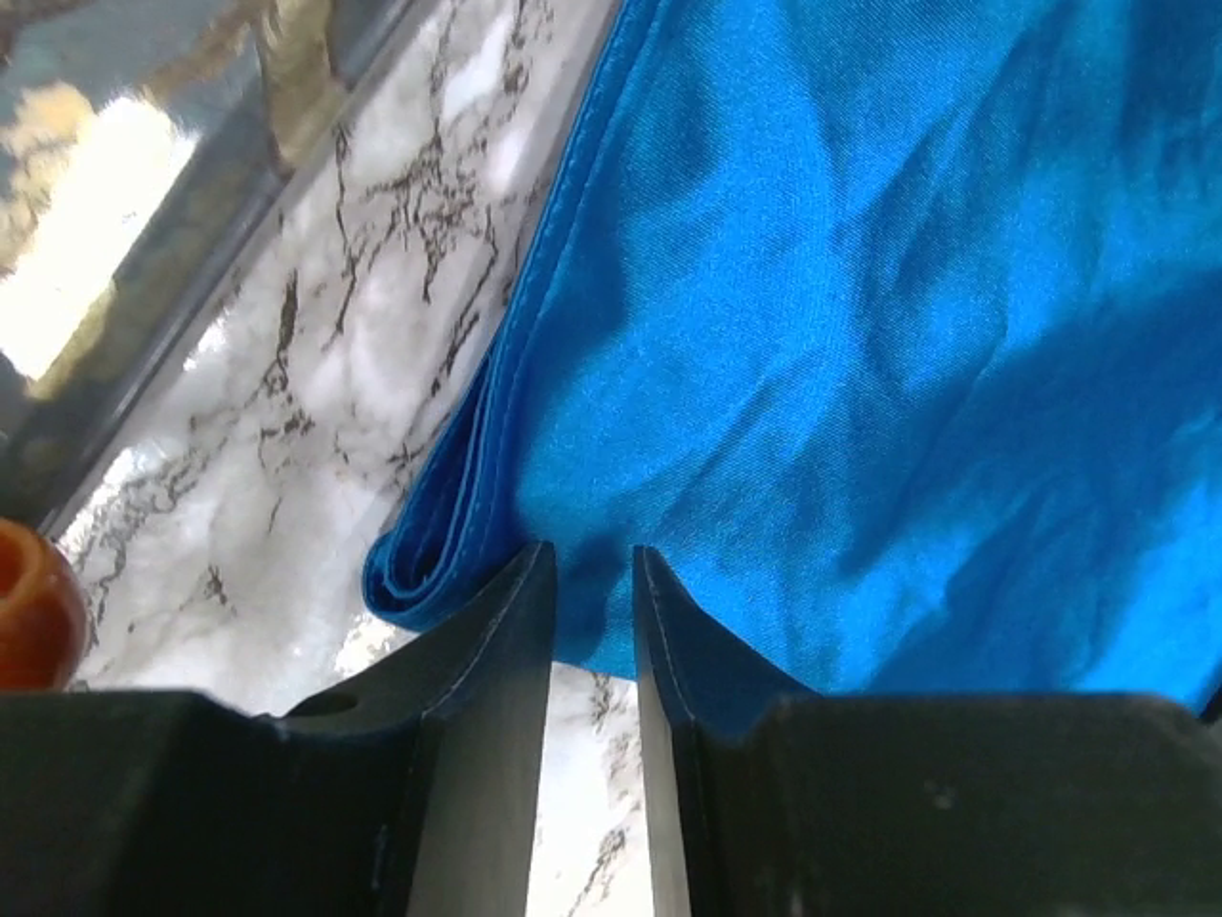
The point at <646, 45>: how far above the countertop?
about 0 mm
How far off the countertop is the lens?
about 136 mm
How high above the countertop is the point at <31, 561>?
about 44 mm
